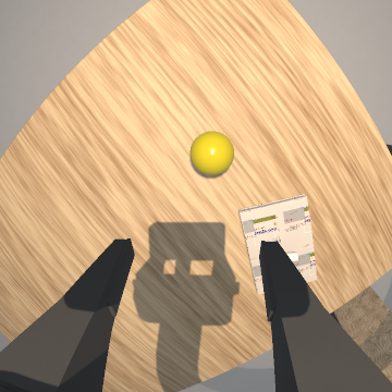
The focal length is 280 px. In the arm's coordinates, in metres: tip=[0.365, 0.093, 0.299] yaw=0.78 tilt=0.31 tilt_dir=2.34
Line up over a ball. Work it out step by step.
Ball: pixel (211, 152)
Going straight down, the gripper lands at: (212, 159)
Gap right in the image ≈ -0.001 m
Gap up in the image ≈ 0.009 m
Image right, in the arm's axes = (cos(yaw), sin(yaw)) = (cos(0.78), sin(0.78)) = (0.711, 0.703)
Image up, in the arm's axes = (-sin(yaw), cos(yaw)) = (-0.703, 0.711)
Move = gap right × image right + gap up × image up = -0.001 × (0.711, 0.703) + 0.009 × (-0.703, 0.711) = (-0.007, 0.006) m
Goal = tip + move = (0.365, 0.093) + (-0.007, 0.006) = (0.358, 0.099) m
Distance to move = √((-0.007)² + 0.006²) = 0.009 m
Lined up before the move (within 0.02 m)? 0.009 < 0.02, so yes
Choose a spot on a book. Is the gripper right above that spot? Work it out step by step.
Book: pixel (283, 229)
Going straight down, the gripper lands at: (212, 159)
Gap right in the image ≈ 0.121 m
Gap up in the image ≈ -0.125 m
Image right, in the arm's axes = (cos(yaw), sin(yaw)) = (cos(0.78), sin(0.78)) = (0.711, 0.703)
Image up, in the arm's axes = (-sin(yaw), cos(yaw)) = (-0.703, 0.711)
Move = gap right × image right + gap up × image up = 0.121 × (0.711, 0.703) + (-0.125) × (-0.703, 0.711) = (0.174, -0.004) m
Goal = tip + move = (0.365, 0.093) + (0.174, -0.004) = (0.539, 0.089) m
Distance to move = √(0.174² + (-0.004)²) = 0.174 m
Lined up (within 0.02 m)? 0.174 ≥ 0.02, so no
